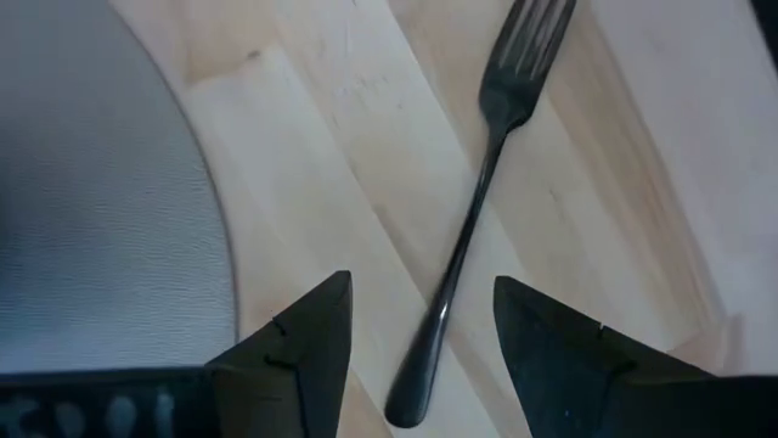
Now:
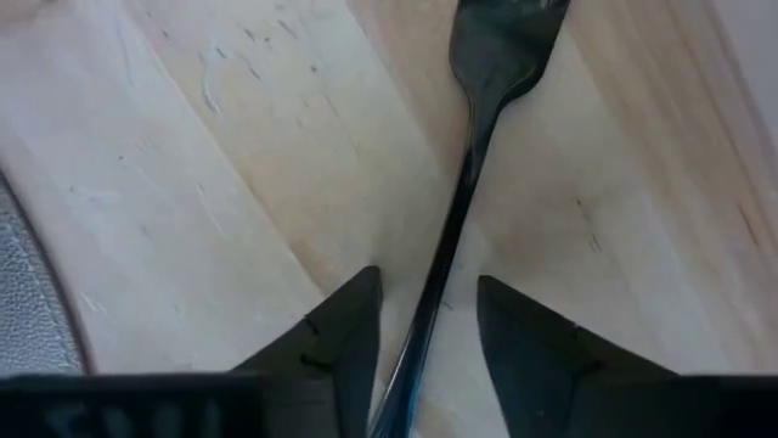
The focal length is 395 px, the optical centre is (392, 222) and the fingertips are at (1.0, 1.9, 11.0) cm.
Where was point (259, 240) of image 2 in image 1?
[356, 204]
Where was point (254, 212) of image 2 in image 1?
[354, 187]
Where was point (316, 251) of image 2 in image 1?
[390, 212]
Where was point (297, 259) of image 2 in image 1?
[377, 217]
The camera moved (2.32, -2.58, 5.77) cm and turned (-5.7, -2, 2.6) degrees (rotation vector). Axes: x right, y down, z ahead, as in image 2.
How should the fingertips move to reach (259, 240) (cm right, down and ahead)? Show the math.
In image 1: (356, 204)
Lens distortion: small
With the camera's turn undone = (356, 204) rotated by (5.7, 2, -2.6) degrees = (368, 166)
Parallax in x = 368 - 259 = 109 px
Pixels from centre = 368 - 392 = -24 px
Depth = (focal length * move right - pixels from centre * move ahead) / parallax = (395 * 2.32 - (-24) * 5.77) / 109 = (916.4 - (-138.48)) / 109 = 1054.88 / 109 = 9.7 cm
Right of the camera = (x - centre x) * depth / focal length = (259 - 392) * 9.7 / 395 = -3.3 cm
Down from the camera = (y - centre y) * depth / focal length = (240 - 222) * 9.7 / 395 = 0.4 cm
From the fingertips = (right, down, depth) - fingertips = (-3.3, 0.4, 9.7) - (1.0, 1.9, 11.0) = (-4.3, -1.5, -1.3) cm
Between the fingers? no
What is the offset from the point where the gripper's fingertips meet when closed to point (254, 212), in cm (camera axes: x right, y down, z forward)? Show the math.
In image 1: (354, 187)
Lens distortion: small
With the camera's turn undone = (354, 187) rotated by (5.7, 2, -2.6) degrees = (365, 149)
Parallax in x = 365 - 254 = 111 px
Pixels from centre = 365 - 392 = -27 px
Depth = (focal length * move right - pixels from centre * move ahead) / parallax = (395 * 2.32 - (-27) * 5.77) / 111 = (916.4 - (-155.79)) / 111 = 1072.19 / 111 = 9.7 cm
Right of the camera = (x - centre x) * depth / focal length = (254 - 392) * 9.7 / 395 = -3.4 cm
Down from the camera = (y - centre y) * depth / focal length = (212 - 222) * 9.7 / 395 = -0.2 cm
From the fingertips = (right, down, depth) - fingertips = (-3.4, -0.2, 9.7) - (1.0, 1.9, 11.0) = (-4.4, -2.1, -1.3) cm
Between the fingers? no
